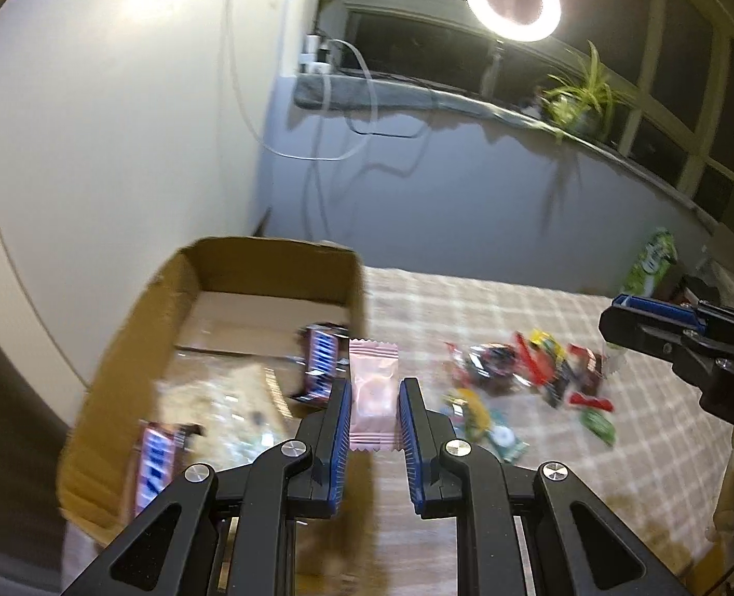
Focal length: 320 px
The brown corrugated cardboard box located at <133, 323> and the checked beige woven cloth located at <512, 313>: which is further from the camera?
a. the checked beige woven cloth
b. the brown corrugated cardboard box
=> a
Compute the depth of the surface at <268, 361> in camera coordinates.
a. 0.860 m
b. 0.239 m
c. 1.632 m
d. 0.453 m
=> b
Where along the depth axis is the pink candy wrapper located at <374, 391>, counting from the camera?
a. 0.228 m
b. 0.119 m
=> b
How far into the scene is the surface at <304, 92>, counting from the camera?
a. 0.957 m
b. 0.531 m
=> b
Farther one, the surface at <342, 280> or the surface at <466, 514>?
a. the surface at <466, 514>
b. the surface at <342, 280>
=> b
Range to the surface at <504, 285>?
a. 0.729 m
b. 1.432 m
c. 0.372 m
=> c
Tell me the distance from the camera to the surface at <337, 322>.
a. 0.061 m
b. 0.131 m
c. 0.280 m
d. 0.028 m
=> c
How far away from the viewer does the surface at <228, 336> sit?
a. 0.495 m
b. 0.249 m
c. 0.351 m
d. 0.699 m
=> b
